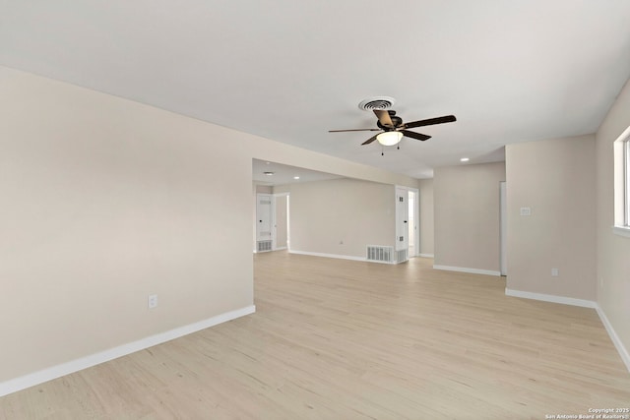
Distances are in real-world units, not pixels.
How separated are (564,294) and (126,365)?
5634mm

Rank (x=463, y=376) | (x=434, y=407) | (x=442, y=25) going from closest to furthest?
(x=442, y=25) → (x=434, y=407) → (x=463, y=376)

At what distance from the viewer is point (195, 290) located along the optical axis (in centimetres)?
334

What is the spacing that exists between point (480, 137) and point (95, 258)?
15.9 ft

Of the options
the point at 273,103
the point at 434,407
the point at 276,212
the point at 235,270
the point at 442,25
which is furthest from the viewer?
the point at 276,212

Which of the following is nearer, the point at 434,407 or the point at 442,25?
the point at 442,25

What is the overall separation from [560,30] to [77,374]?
426cm

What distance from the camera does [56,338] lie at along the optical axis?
2398 millimetres

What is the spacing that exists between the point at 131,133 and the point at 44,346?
1941 mm

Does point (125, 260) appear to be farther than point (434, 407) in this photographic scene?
Yes

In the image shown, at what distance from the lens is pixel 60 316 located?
2.42 metres

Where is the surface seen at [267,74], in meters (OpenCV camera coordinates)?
(-0.37, -1.06, 2.28)

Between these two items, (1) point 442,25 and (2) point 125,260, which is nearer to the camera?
(1) point 442,25

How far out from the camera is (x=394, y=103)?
2850 millimetres

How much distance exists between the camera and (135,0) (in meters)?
1.49

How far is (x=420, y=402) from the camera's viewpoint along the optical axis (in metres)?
2.06

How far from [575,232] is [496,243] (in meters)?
2.12

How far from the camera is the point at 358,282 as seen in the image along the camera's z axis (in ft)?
18.5

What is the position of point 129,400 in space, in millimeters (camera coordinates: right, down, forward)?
(-1331, 1370, 2105)

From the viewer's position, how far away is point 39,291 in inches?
91.6

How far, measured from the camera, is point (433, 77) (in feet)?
7.66

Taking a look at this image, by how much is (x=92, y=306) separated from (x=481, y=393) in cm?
326

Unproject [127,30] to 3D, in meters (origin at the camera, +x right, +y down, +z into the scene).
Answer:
(-1.11, -1.07, 1.74)
